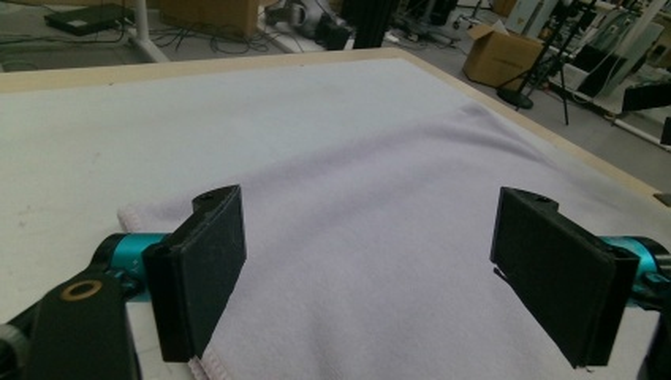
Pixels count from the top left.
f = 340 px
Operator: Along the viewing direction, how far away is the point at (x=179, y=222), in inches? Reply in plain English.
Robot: 7.6 inches, roughly.
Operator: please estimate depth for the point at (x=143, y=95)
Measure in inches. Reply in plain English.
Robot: It's 11.0 inches away.
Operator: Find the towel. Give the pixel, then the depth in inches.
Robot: (x=380, y=181), 10.7 inches
